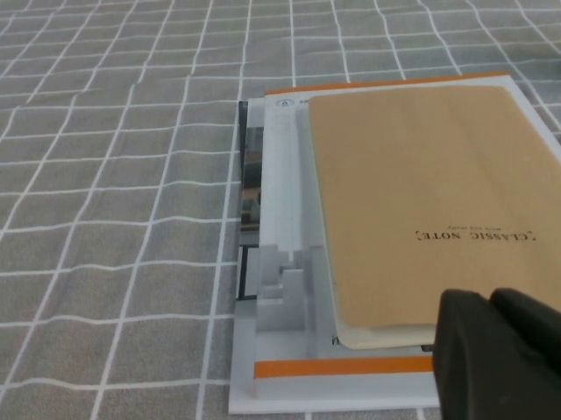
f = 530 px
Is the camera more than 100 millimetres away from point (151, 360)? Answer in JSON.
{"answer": true}

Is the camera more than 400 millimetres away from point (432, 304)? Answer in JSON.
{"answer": false}

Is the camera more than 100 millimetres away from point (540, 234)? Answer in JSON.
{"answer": true}

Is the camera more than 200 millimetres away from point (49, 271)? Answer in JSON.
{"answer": true}

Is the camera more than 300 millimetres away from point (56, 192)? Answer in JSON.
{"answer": true}

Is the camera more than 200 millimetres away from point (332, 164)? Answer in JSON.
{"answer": true}

